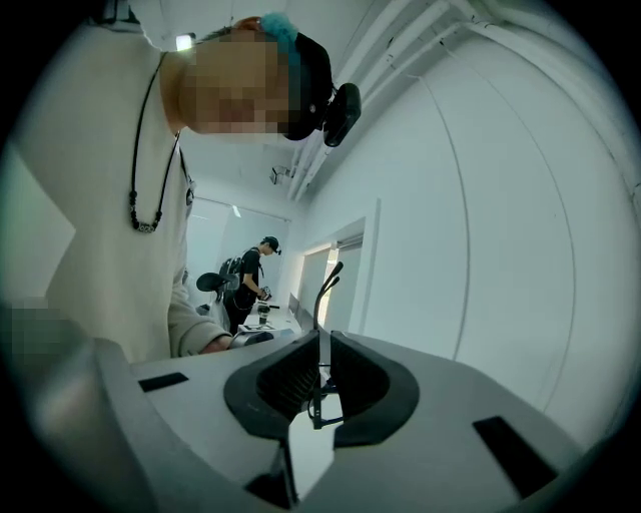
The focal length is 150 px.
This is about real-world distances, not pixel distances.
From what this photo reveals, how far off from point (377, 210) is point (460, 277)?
59.9 cm

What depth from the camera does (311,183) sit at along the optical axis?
3190 mm

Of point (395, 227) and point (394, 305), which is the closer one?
point (394, 305)

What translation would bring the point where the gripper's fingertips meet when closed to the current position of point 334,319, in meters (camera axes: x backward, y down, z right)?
(-1.254, 0.538, 0.121)

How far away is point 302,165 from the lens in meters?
2.028

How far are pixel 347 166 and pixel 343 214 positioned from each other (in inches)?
26.79

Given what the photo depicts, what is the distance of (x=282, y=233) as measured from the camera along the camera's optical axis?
10.047 ft

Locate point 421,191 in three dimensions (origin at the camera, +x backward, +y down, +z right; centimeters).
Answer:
(-59.2, -29.3, 45.3)

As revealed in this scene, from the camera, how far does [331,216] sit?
1686 mm

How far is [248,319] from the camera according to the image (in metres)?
1.556

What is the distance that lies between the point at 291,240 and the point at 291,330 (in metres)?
2.004

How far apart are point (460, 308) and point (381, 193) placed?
0.768m

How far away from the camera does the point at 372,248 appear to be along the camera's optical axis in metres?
0.826

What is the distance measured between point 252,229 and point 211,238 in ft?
2.826

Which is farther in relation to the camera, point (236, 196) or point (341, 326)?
point (236, 196)

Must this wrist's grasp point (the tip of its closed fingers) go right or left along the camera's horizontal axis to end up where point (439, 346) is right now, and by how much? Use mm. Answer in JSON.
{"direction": "right", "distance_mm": 386}

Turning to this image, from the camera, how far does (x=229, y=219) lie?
2803 mm

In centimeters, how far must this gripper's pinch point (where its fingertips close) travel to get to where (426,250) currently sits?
59.2

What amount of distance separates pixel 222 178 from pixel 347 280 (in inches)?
134.21

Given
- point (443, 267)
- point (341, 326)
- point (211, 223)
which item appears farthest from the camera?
point (211, 223)

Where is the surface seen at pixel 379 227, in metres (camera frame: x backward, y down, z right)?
(-0.842, -0.163, 0.332)

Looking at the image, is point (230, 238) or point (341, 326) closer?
point (341, 326)

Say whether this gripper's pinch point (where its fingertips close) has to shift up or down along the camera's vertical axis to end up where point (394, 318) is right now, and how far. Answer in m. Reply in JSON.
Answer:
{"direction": "down", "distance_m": 0.214}

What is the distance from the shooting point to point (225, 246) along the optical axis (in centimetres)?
272.9

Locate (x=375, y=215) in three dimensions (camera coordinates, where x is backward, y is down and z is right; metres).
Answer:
(-0.858, -0.239, 0.316)

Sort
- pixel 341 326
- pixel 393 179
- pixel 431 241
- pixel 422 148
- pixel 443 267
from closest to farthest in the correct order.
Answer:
pixel 443 267
pixel 431 241
pixel 422 148
pixel 393 179
pixel 341 326

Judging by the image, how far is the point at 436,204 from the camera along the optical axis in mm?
509
